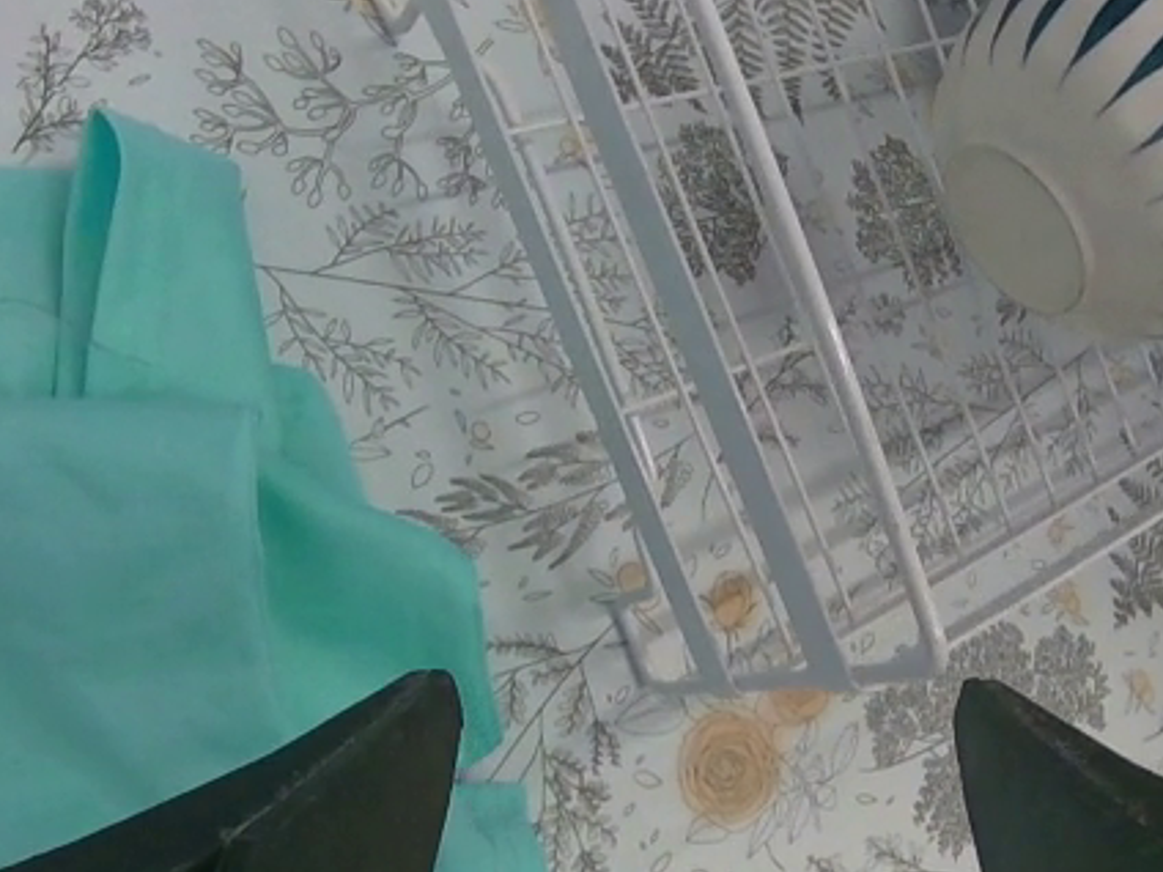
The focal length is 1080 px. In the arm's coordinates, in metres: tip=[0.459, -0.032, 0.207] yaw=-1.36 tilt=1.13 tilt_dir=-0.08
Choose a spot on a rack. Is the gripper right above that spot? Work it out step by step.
Rack: pixel (884, 368)
Spot straight below the gripper: (378, 725)
Offset right in the image ≈ 0.184 m
Offset up in the image ≈ 0.141 m
Image right, in the arm's axes = (cos(yaw), sin(yaw)) = (cos(-1.36), sin(-1.36)) = (0.209, -0.978)
Image up, in the arm's axes = (-sin(yaw), cos(yaw)) = (0.978, 0.209)
Move = offset right * image right + offset up * image up = 0.184 * (0.209, -0.978) + 0.141 * (0.978, 0.209) = (0.176, -0.150) m
New position = tip + move = (0.459, -0.032) + (0.176, -0.150) = (0.635, -0.182) m
Distance to move = sqrt(0.176^2 + (-0.150)^2) = 0.231 m
Lined up (within 0.02 m)? 0.231 >= 0.02, so no
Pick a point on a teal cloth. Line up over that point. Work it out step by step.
Teal cloth: pixel (135, 574)
Spot straight below the gripper: (378, 725)
Offset right in the image ≈ -0.067 m
Offset up in the image ≈ 0.031 m
Image right, in the arm's axes = (cos(yaw), sin(yaw)) = (cos(-1.36), sin(-1.36)) = (0.209, -0.978)
Image up, in the arm's axes = (-sin(yaw), cos(yaw)) = (0.978, 0.209)
Move = offset right * image right + offset up * image up = -0.067 * (0.209, -0.978) + 0.031 * (0.978, 0.209) = (0.016, 0.072) m
New position = tip + move = (0.459, -0.032) + (0.016, 0.072) = (0.475, 0.040) m
Distance to move = sqrt(0.016^2 + 0.072^2) = 0.074 m
Lined up to begin with (within 0.02 m)? 0.074 >= 0.02, so no
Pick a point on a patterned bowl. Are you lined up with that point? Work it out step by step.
Patterned bowl: pixel (1123, 100)
Spot straight below the gripper: (378, 725)
Offset right in the image ≈ 0.120 m
Offset up in the image ≈ 0.142 m
Image right, in the arm's axes = (cos(yaw), sin(yaw)) = (cos(-1.36), sin(-1.36)) = (0.209, -0.978)
Image up, in the arm's axes = (-sin(yaw), cos(yaw)) = (0.978, 0.209)
Move = offset right * image right + offset up * image up = 0.120 * (0.209, -0.978) + 0.142 * (0.978, 0.209) = (0.164, -0.088) m
New position = tip + move = (0.459, -0.032) + (0.164, -0.088) = (0.623, -0.120) m
Distance to move = sqrt(0.164^2 + (-0.088)^2) = 0.186 m
Lined up (within 0.02 m)? 0.186 >= 0.02, so no
